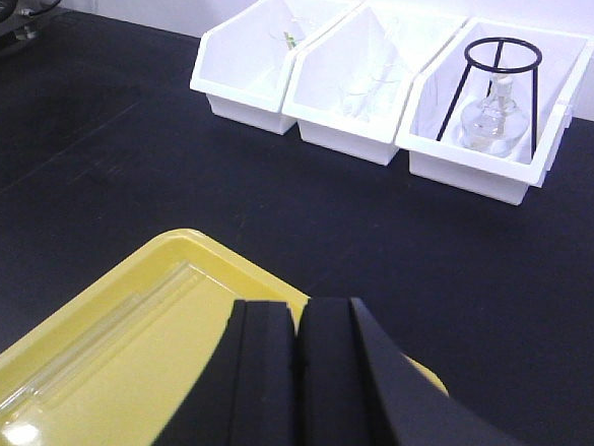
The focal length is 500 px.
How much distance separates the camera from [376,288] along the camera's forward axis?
50.3 cm

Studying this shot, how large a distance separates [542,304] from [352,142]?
0.289 m

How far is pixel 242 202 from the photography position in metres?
0.612

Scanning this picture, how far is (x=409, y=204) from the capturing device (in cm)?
58.5

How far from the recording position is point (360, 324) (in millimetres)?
103

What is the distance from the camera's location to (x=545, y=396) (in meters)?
0.413

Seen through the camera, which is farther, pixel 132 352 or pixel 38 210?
pixel 38 210

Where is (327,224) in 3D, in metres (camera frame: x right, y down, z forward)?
(0.035, 0.001, 0.574)

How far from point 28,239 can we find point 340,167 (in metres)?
0.387

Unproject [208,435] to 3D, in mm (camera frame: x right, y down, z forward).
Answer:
(-13, 31, 75)

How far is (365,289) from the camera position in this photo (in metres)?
0.503

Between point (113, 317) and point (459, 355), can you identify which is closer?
point (459, 355)

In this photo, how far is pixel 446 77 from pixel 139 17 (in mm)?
715

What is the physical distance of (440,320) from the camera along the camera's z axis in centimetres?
47.1

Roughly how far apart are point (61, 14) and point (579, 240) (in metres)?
1.149

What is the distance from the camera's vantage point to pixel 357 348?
0.322 ft

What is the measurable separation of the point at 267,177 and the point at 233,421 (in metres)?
0.573

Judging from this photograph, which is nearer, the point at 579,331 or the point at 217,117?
the point at 579,331

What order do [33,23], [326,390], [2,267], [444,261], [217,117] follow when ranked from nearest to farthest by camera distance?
[326,390], [444,261], [2,267], [217,117], [33,23]

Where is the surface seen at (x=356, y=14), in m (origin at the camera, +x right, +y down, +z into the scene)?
(0.087, -0.301, 0.716)

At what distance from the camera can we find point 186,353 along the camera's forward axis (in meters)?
0.467

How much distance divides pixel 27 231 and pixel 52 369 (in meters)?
0.226

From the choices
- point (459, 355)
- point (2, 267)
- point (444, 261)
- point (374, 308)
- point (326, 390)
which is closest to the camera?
point (326, 390)
